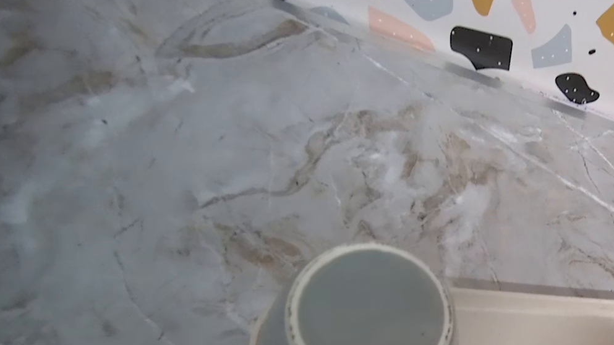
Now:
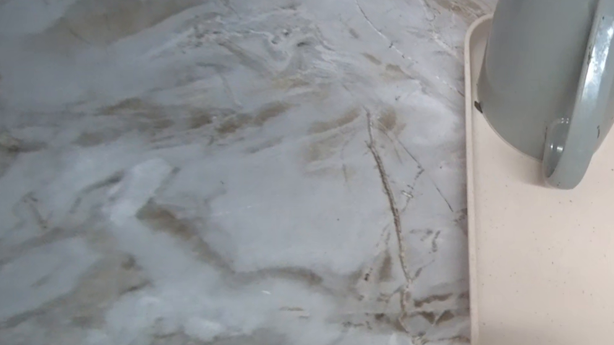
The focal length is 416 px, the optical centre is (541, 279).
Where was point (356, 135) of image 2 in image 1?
out of view
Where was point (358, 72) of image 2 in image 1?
out of view
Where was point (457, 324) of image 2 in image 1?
out of view
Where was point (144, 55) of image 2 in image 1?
out of view
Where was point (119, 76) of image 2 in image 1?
out of view
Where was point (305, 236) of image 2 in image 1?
out of view
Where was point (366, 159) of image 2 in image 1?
out of view
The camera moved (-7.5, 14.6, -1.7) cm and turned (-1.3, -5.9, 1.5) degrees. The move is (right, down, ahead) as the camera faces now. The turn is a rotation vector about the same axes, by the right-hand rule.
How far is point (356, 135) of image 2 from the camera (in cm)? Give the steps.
Same point in image 1: out of view, so can't triangulate
Estimated depth ~ 20.1 cm
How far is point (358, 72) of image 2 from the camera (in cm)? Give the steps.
Same point in image 1: out of view, so can't triangulate
Estimated depth ~ 21.6 cm
